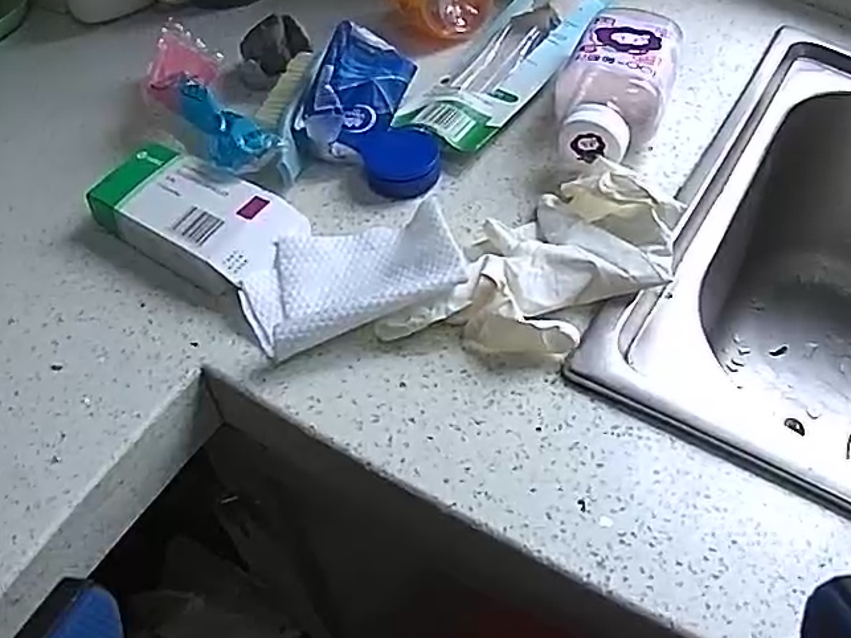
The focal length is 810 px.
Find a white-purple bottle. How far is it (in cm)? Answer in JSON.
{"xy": [616, 65], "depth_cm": 43.8}
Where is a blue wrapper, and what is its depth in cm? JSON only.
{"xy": [347, 90], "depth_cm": 44.8}
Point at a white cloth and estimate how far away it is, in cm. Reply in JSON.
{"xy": [358, 273], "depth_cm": 40.2}
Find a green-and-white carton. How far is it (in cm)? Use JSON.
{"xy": [181, 223], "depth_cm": 40.2}
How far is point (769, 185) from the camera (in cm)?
54.3
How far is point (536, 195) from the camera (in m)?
0.44
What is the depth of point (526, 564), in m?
0.32
